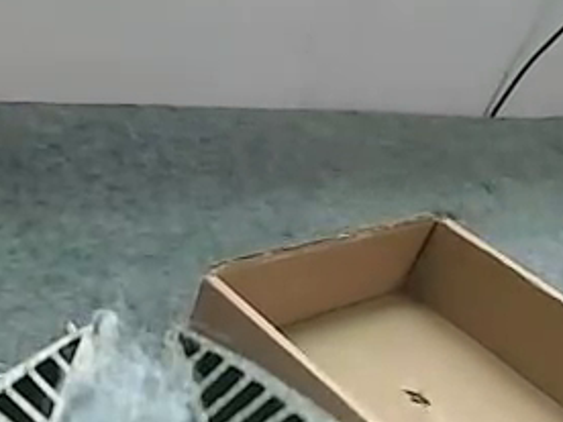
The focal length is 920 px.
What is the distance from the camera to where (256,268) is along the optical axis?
362mm

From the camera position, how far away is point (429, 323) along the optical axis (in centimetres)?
44.0

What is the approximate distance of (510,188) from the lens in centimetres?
62.5

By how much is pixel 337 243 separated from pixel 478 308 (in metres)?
0.082

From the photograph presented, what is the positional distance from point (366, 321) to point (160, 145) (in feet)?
0.541

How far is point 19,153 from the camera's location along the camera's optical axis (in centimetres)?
45.6

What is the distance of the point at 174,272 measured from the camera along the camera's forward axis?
1.344ft

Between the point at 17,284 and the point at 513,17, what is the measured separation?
1.501 ft

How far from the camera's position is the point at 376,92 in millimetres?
664

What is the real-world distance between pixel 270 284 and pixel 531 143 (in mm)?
395

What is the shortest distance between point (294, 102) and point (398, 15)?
0.089 meters

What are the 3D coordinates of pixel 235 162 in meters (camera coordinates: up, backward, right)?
(0.028, -0.530, -0.026)

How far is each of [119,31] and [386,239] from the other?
0.204m

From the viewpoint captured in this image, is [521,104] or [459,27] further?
[521,104]

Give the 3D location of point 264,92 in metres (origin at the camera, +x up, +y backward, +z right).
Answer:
(0.077, -0.606, -0.011)

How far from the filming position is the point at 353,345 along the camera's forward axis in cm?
40.5

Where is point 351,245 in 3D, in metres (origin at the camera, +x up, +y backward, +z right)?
(-0.015, -0.406, 0.030)

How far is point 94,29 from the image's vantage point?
0.510 metres

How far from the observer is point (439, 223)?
44.4 cm
